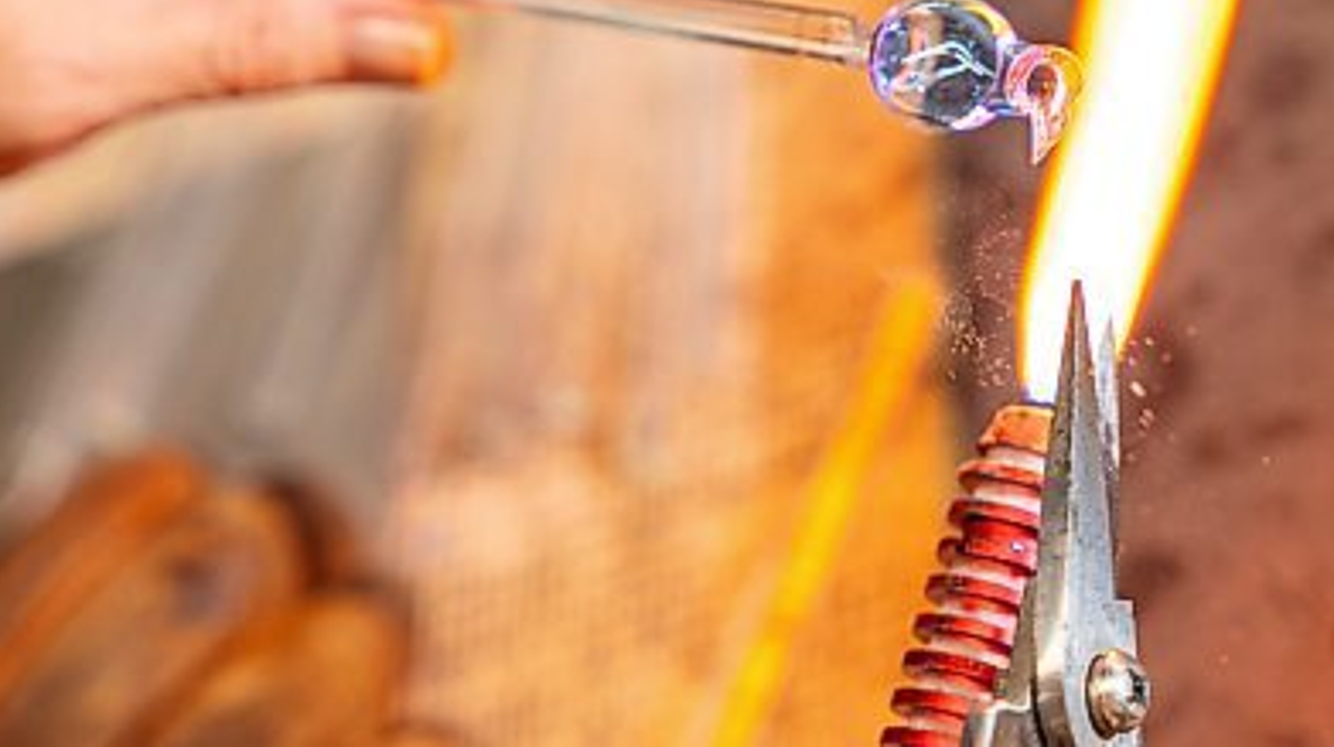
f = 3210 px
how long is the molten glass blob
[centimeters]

3.1

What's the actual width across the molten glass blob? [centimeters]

1.9

